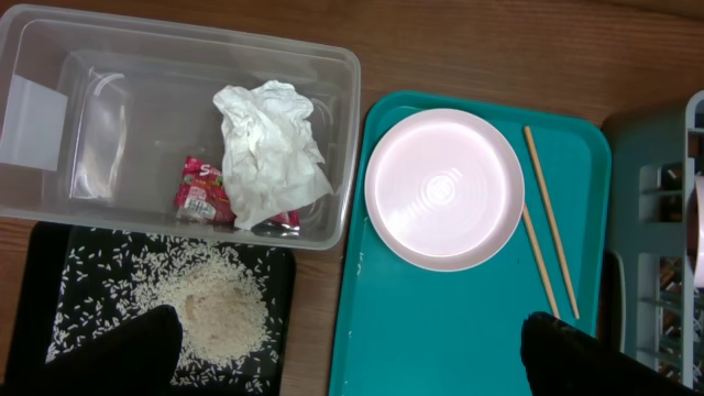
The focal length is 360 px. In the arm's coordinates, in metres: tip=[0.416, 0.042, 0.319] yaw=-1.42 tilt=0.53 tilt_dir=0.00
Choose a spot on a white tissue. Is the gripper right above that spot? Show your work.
White tissue: at (275, 182)
Going straight down, the gripper lands at: (327, 247)
Offset right in the image ~ -0.056 m
Offset up in the image ~ 0.070 m
Image right, in the arm's axes = (cos(yaw), sin(yaw)) = (cos(-1.42), sin(-1.42)) = (0.150, -0.989)
Image up, in the arm's axes = (-sin(yaw), cos(yaw)) = (0.989, 0.150)
Move = offset right * image right + offset up * image up = -0.056 * (0.150, -0.989) + 0.070 * (0.989, 0.150) = (0.061, 0.066) m
Goal = tip + move = (0.416, 0.042) + (0.061, 0.066) = (0.477, 0.108) m
Distance to move = sqrt(0.061**2 + 0.066**2) = 0.090 m
Lined up (within 0.02 m)? 0.090 >= 0.02, so no
